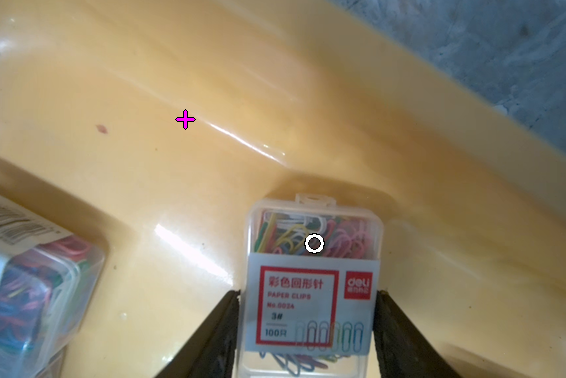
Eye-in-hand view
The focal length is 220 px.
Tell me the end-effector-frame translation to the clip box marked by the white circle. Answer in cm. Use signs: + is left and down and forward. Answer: -0.4, -2.9, 0.3
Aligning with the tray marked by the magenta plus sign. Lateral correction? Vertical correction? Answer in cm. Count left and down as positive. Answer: 5.1, -6.6
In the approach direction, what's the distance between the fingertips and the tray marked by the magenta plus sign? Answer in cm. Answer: 3.3
